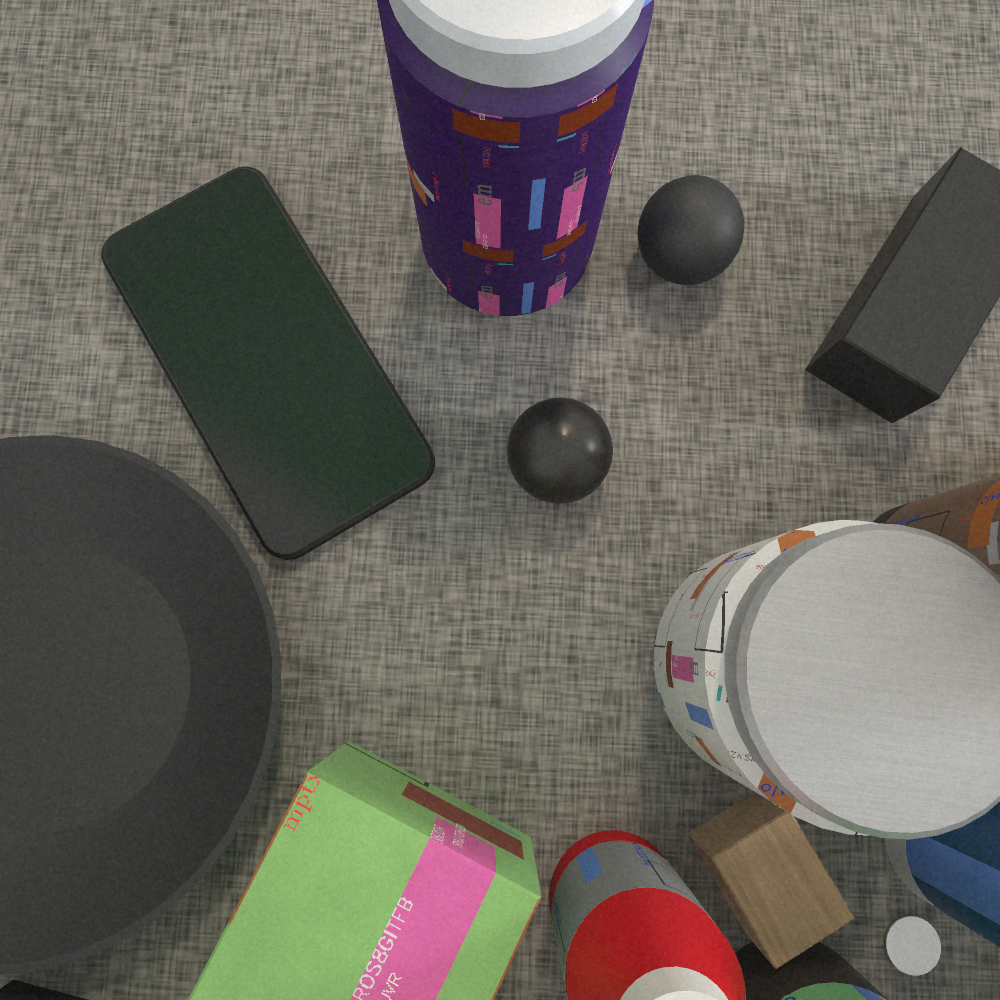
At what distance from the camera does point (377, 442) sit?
30.4 cm

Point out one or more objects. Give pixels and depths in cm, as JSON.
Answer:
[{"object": "block", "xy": [920, 295], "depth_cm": 28.6}]

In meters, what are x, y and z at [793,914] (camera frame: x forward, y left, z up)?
(0.254, -0.093, -0.132)

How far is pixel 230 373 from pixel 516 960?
0.24m

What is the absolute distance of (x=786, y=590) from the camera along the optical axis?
20.6cm

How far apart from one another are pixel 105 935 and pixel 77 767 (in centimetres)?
5.8

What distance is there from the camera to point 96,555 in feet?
0.98

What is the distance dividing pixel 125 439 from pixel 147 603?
2.58 inches

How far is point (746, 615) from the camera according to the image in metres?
0.21

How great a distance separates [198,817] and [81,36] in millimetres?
322

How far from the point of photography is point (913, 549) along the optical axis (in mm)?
208

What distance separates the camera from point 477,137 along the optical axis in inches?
8.01

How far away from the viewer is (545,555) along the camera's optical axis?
30.5 cm

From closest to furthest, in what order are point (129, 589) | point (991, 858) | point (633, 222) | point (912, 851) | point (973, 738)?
point (973, 738), point (991, 858), point (912, 851), point (129, 589), point (633, 222)

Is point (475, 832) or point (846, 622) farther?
point (475, 832)

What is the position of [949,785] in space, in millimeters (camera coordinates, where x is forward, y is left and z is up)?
(199, -112, -71)

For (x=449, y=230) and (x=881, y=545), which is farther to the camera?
(x=449, y=230)

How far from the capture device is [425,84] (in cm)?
19.4
